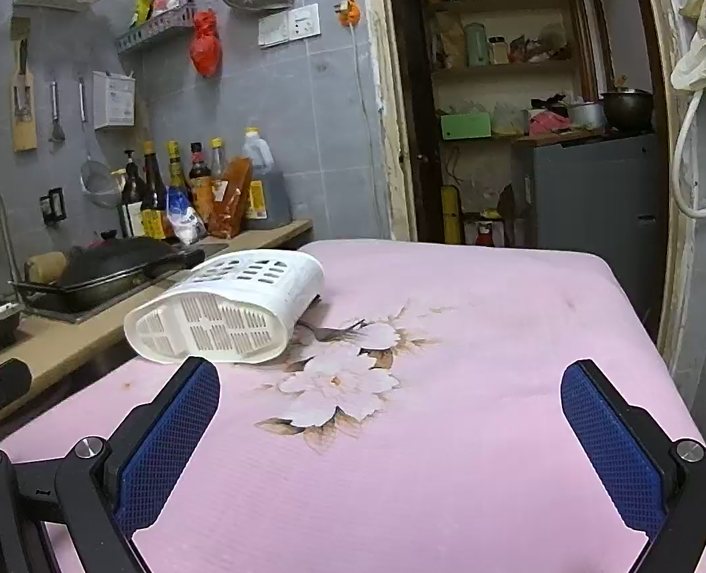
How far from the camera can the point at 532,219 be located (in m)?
1.257

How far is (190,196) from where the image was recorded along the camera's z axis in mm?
1064

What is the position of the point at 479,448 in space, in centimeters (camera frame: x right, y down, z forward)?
(7.4, 10.0, 22.8)

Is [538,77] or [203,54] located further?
[538,77]

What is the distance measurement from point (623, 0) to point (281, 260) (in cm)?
168.6

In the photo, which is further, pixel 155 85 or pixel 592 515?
pixel 155 85

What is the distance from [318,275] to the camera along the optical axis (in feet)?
1.469

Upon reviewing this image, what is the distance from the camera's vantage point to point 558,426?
0.742 ft

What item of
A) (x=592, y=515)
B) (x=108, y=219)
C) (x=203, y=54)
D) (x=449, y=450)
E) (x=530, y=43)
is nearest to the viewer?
(x=592, y=515)

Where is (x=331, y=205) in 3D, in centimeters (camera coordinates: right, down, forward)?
(-5.4, -20.1, 102.0)

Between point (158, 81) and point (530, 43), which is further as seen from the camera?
point (530, 43)

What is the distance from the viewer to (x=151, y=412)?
85 millimetres

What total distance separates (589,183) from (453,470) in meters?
1.200

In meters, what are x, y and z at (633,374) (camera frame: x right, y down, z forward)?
(0.204, 0.071, 0.248)

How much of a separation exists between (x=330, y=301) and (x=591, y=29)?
202.5 cm

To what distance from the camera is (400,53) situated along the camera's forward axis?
909 millimetres

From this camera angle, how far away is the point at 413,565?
15.9cm

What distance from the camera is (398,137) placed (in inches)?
36.35

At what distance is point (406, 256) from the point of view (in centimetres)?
58.8

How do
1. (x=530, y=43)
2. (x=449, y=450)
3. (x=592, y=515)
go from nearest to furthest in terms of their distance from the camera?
(x=592, y=515) < (x=449, y=450) < (x=530, y=43)

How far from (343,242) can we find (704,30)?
0.875m

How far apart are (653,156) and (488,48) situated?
1196mm

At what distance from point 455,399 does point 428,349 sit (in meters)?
0.081
